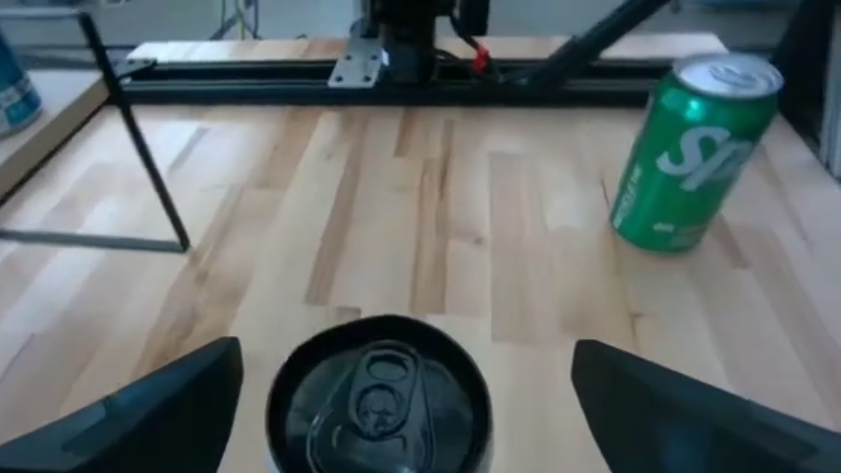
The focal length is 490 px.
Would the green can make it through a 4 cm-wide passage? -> no
